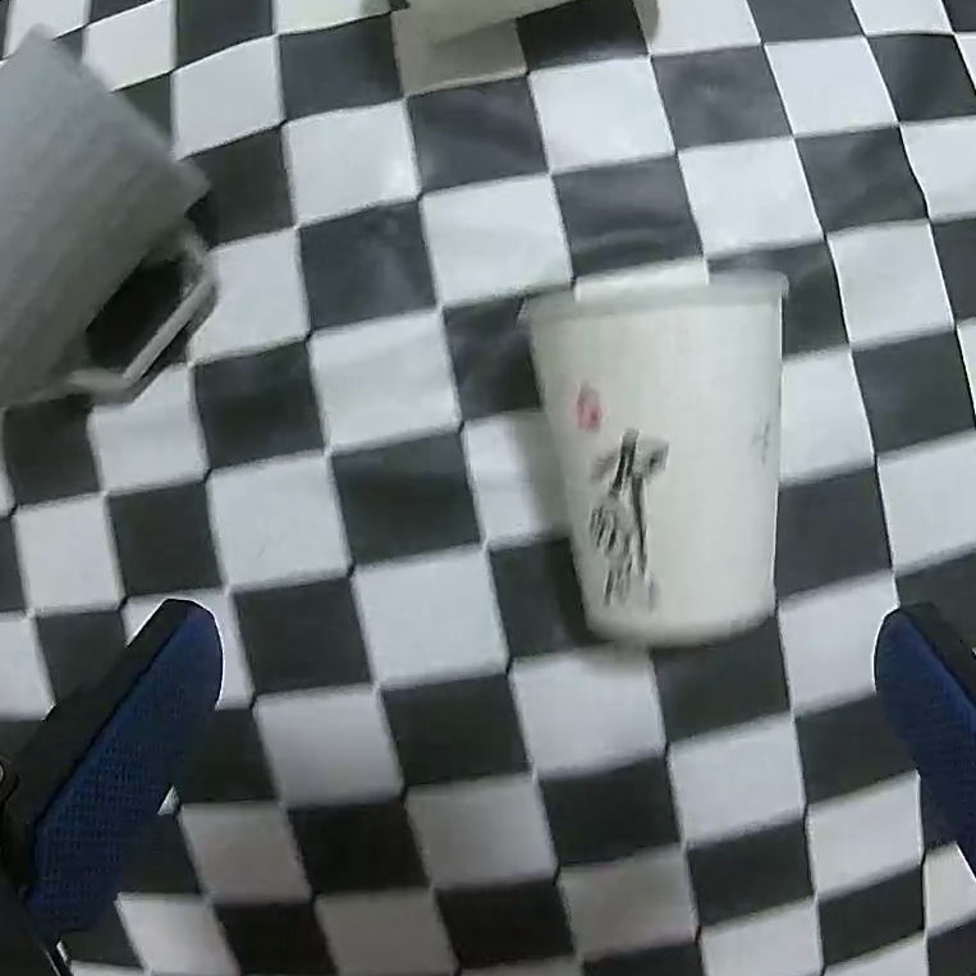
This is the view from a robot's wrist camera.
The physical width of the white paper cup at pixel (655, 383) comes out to 57 mm.
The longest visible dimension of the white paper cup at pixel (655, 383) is 91 mm.
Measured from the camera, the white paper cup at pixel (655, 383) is 189 mm away.
